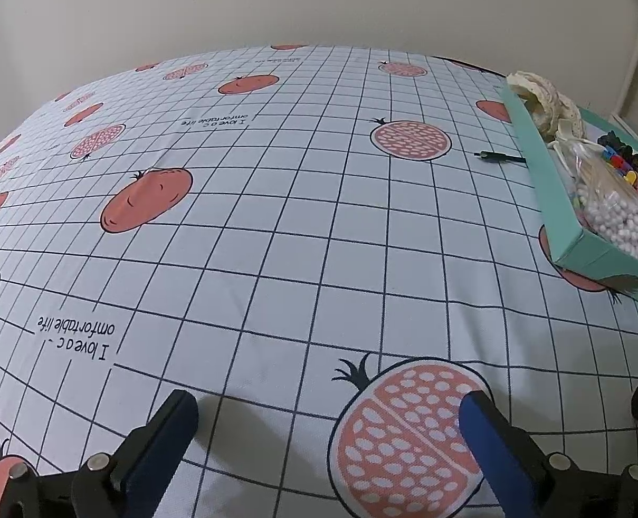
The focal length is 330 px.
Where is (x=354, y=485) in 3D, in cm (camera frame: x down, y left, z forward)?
(7.6, -1.2, 9.0)

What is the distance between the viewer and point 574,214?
128mm

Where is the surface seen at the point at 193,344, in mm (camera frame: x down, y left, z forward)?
(35, 54, 128)

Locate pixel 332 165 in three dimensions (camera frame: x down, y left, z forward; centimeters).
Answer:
(-6.1, -0.9, 20.8)

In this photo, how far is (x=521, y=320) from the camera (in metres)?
0.130

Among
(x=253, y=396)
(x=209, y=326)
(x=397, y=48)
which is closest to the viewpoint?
(x=253, y=396)

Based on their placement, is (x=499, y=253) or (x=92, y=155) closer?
(x=499, y=253)

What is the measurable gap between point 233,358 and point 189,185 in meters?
0.131

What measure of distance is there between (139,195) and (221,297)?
11.8 cm

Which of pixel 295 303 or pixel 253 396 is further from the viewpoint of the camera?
pixel 295 303

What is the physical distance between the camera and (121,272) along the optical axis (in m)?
0.156

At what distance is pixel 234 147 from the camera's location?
231 mm

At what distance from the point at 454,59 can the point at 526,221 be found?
0.411m

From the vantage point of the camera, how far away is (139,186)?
0.683ft

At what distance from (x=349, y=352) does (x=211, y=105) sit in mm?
291

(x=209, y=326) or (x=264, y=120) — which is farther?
(x=264, y=120)

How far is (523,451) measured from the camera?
0.062 m

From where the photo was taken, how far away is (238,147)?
230mm

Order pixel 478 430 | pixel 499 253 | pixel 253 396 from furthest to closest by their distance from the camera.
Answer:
pixel 499 253, pixel 253 396, pixel 478 430

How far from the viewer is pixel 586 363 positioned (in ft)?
0.369

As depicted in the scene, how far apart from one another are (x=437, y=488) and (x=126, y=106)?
1.611ft

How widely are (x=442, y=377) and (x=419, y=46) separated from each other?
1.788 feet

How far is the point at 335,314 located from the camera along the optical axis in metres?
0.136
